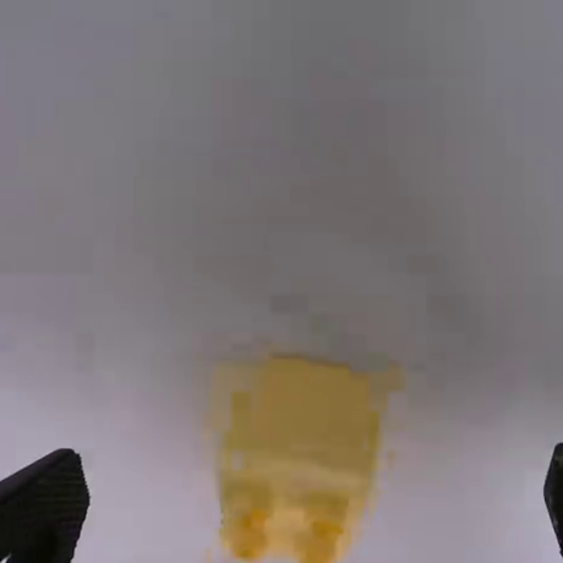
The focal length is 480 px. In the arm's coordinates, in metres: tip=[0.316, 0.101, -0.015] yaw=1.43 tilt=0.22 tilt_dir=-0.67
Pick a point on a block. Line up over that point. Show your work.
Block: at (304, 442)
Where the gripper would land: (323, 406)
Gap right in the picture ~ -0.003 m
Gap up in the picture ~ -0.006 m
Picture right, in the arm's axes = (cos(yaw), sin(yaw)) = (cos(1.43), sin(1.43)) = (0.140, 0.990)
Picture up, in the arm's axes = (-sin(yaw), cos(yaw)) = (-0.990, 0.140)
Move = gap right * picture right + gap up * picture up = -0.003 * (0.140, 0.990) + (-0.006) * (-0.990, 0.140) = (0.006, -0.004) m
Target = tip + move = (0.316, 0.101) + (0.006, -0.004) = (0.322, 0.097) m
Length of the move = sqrt(0.006**2 + (-0.004)**2) = 0.007 m
Lined up to begin with (within 0.02 m)? 0.007 < 0.02, so yes
